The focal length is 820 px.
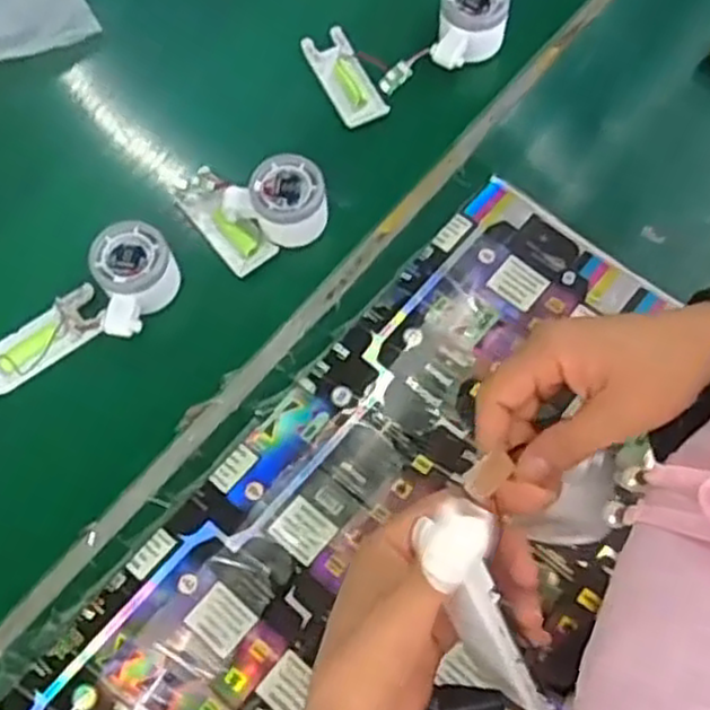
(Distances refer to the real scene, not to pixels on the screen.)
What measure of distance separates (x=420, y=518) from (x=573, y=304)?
1.080 ft

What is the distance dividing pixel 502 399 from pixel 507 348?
25.4 centimetres

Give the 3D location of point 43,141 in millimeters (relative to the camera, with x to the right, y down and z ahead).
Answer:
(-297, -204, 791)

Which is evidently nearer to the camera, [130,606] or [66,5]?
[130,606]

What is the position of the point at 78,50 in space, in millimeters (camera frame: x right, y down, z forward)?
(-253, -279, 756)

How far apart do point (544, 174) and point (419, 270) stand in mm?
143

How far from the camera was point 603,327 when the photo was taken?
0.382 metres

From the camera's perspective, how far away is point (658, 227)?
66.3 centimetres

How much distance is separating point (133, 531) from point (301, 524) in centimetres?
11.8

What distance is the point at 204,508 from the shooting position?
58.5cm

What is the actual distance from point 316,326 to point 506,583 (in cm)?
31.1

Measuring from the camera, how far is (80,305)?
2.178 ft

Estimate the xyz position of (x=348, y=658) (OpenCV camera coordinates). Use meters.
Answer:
(-0.003, 0.127, 0.344)

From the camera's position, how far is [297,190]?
0.650 m

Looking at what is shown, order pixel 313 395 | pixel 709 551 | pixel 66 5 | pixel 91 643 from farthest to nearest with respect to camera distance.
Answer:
pixel 66 5, pixel 313 395, pixel 91 643, pixel 709 551

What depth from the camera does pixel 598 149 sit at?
692 millimetres

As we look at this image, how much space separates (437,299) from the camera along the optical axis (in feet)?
2.114

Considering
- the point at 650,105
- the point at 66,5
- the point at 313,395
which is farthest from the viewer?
the point at 66,5

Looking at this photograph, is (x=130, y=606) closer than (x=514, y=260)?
Yes

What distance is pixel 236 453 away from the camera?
0.599m

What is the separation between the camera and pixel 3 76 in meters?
0.751

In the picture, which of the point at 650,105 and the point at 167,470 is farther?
the point at 650,105

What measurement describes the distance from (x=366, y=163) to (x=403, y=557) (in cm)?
43.2
